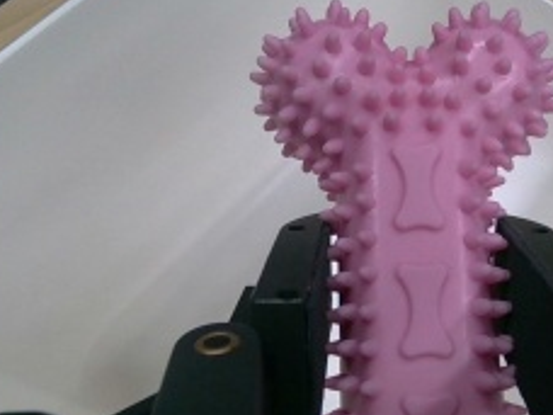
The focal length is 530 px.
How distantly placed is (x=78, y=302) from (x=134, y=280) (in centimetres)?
3.0

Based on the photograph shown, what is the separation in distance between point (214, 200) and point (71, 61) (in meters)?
0.111

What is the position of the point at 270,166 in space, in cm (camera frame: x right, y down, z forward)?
(-0.2, -2.1, 27.9)

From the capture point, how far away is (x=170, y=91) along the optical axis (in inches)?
8.07

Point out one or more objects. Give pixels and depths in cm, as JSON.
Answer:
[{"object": "white tub", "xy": [66, 229], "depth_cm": 20.6}, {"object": "pink spiky bone toy", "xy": [418, 239], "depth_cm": 7.7}]

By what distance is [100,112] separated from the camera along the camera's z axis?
187 mm

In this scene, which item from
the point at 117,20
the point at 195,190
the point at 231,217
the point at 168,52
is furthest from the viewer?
the point at 231,217

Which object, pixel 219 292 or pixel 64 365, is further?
pixel 219 292

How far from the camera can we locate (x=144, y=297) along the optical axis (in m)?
0.263

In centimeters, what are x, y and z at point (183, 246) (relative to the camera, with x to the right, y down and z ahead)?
(-4.4, 1.9, 26.8)

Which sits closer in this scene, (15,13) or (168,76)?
(168,76)

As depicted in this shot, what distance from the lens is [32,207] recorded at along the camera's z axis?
0.188 metres

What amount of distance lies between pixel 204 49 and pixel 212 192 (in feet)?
0.253

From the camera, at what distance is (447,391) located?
0.221 feet

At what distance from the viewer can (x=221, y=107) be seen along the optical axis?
23.1cm

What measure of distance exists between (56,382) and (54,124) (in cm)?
10.4

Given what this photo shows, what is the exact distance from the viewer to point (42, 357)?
0.214 meters

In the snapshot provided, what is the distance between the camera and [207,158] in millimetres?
244
